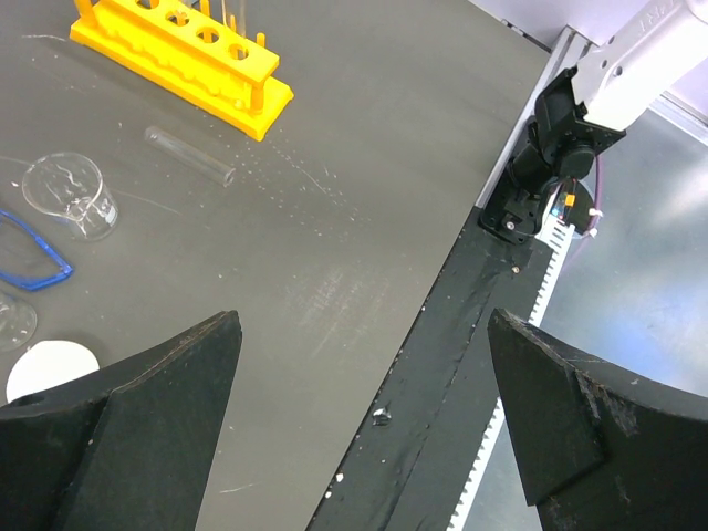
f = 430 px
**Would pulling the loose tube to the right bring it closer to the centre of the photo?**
Yes

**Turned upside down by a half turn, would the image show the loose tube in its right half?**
Yes

